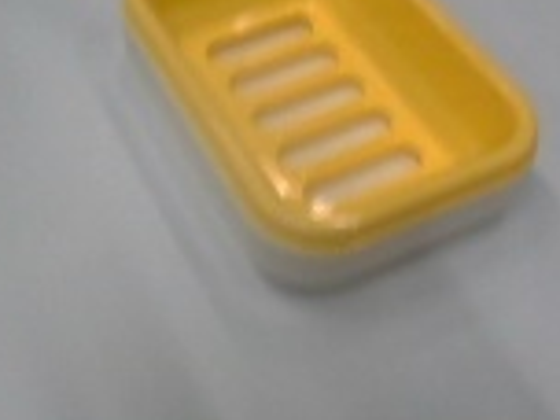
Let me know the depth of point (145, 1).
A) 27.5 cm B) 52.1 cm C) 187.7 cm D) 98.9 cm

A) 27.5 cm

Let me know the depth of point (182, 326).
A) 11.4 cm B) 23.6 cm C) 16.5 cm D) 8.0 cm

B) 23.6 cm

Let me know the depth of point (484, 370).
A) 14.8 cm B) 5.7 cm C) 23.7 cm D) 9.2 cm

C) 23.7 cm

